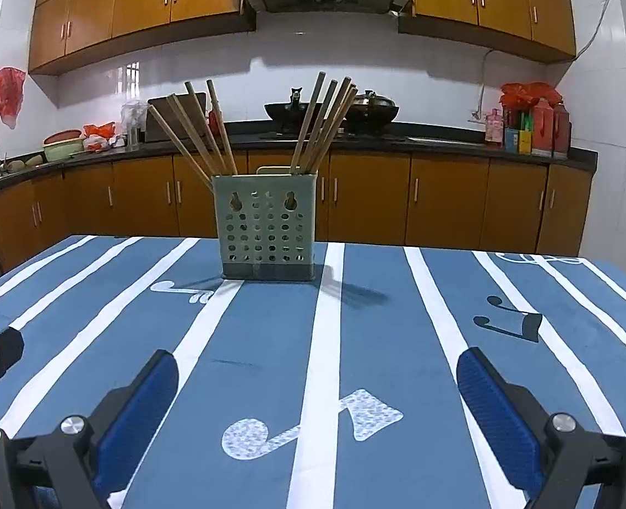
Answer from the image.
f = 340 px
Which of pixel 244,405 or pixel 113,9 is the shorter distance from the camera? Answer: It looks like pixel 244,405 is nearer.
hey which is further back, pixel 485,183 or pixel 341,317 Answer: pixel 485,183
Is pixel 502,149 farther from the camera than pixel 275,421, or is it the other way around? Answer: Pixel 502,149 sits farther back.
